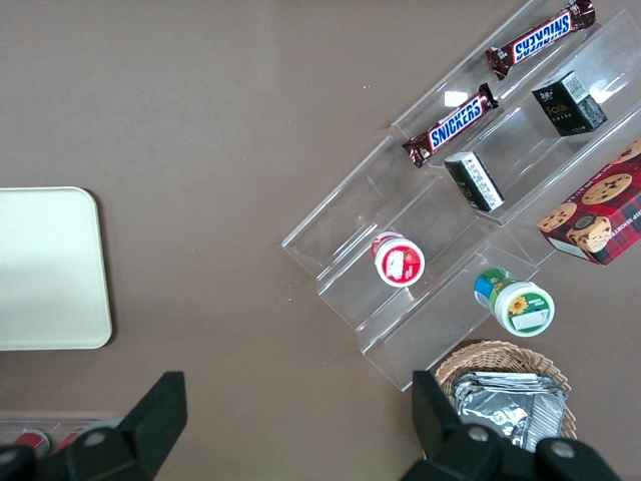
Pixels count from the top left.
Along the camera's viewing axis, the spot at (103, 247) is 608 mm out.
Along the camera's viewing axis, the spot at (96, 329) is 627 mm out.
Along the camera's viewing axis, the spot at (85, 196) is 589 mm out.
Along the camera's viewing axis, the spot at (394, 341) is 535 mm out.
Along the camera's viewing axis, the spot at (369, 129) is 573 mm out.
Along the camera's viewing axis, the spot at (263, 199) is 591 mm out.
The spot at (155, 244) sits 604 mm from the camera.
